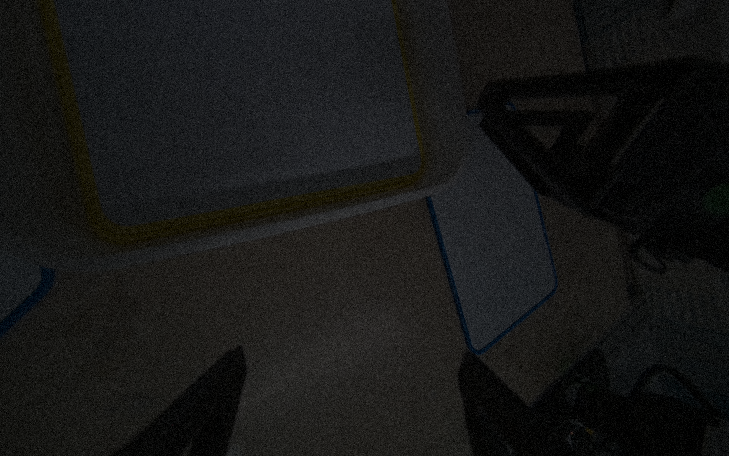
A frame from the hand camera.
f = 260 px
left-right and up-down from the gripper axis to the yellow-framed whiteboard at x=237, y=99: left 4.2 inches and up 3.0 inches
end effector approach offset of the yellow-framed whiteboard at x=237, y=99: 7.6 inches
